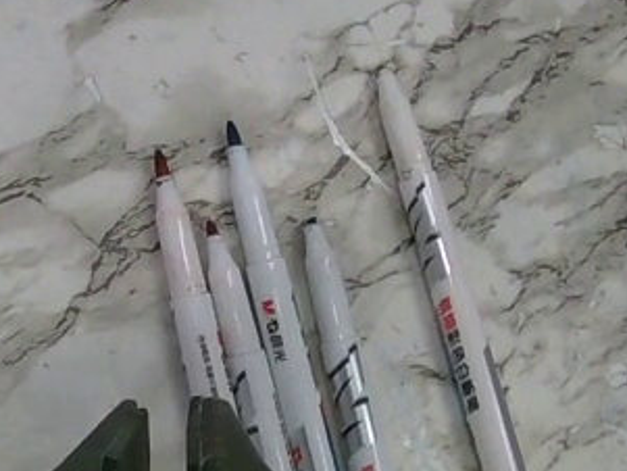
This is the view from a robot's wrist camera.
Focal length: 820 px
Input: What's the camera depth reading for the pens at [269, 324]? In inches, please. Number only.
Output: 7.8
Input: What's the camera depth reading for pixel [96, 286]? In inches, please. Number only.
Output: 7.4
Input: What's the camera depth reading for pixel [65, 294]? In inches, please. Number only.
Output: 7.3
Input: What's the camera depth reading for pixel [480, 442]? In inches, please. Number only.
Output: 8.3
